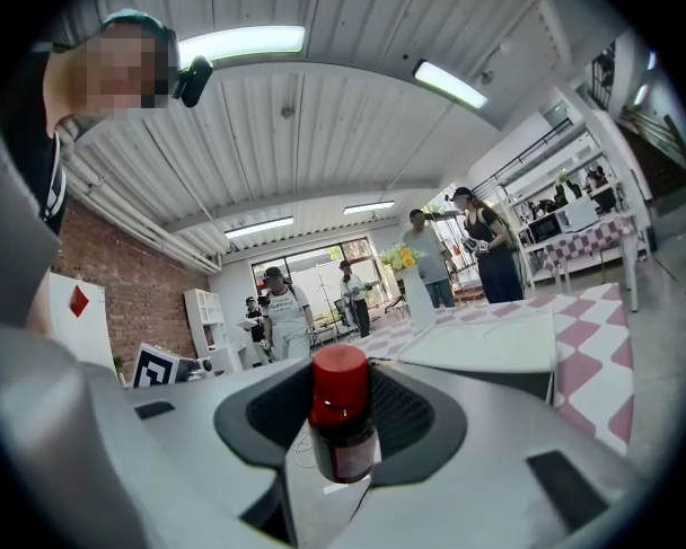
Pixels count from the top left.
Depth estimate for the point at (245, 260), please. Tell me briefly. About 13.6 feet from the camera.
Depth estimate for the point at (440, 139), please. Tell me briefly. About 7.2 feet from the camera.
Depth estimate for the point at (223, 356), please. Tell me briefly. About 8.0 feet from the camera.
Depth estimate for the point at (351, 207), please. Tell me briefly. About 10.3 feet from the camera.
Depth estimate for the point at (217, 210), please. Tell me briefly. About 7.5 feet from the camera.
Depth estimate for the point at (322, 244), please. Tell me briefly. About 15.3 feet from the camera.
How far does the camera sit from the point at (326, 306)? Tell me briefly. Around 14.9 feet.
